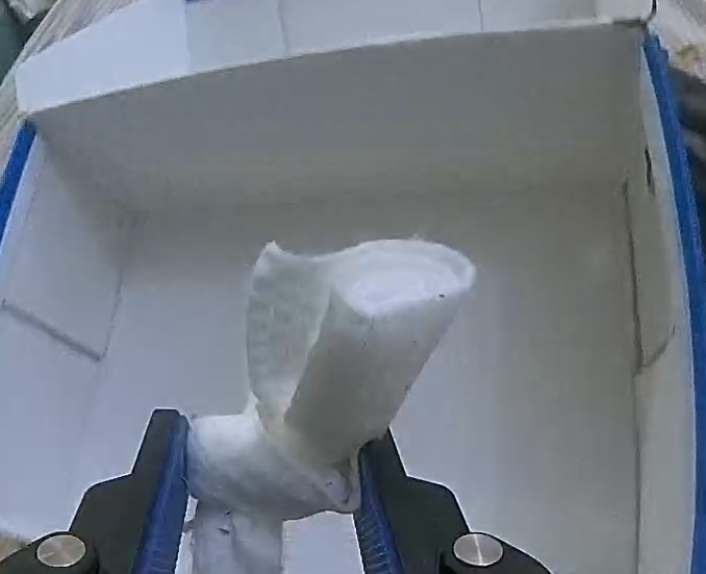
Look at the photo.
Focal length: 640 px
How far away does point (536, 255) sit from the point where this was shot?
around 34.4 centimetres
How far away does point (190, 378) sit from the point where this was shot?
around 37.6 centimetres
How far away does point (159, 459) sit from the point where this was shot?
around 10.0 centimetres
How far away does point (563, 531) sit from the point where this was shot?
around 28.4 centimetres
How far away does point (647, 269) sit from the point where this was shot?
around 29.8 centimetres
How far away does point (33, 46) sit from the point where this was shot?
around 59.8 centimetres
